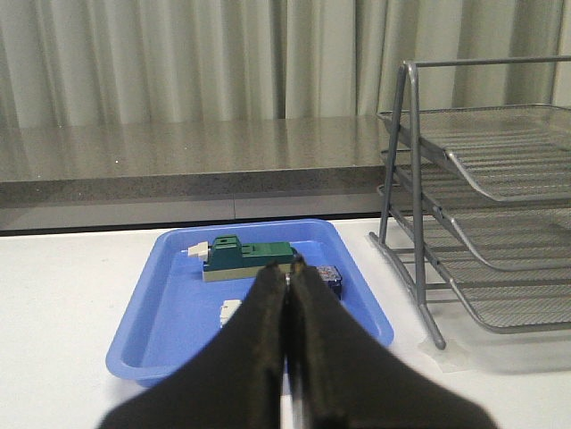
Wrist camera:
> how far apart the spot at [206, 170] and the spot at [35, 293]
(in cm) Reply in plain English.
Best guess: 31.4 cm.
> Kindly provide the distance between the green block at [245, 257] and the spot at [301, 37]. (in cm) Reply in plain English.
~87.5 cm
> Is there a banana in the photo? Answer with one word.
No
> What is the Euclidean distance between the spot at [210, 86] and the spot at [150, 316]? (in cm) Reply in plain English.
My estimate is 93.3 cm.
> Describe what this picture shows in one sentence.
A shallow blue tray holding a few small objects, including a dark green one, sits on a white surface beside a grey tiered rack, with a blurry dark gripper in the foreground and a pale curtain behind.
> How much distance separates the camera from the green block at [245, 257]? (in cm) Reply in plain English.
Around 56.8 cm.
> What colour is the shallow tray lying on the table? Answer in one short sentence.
The tray is blue.
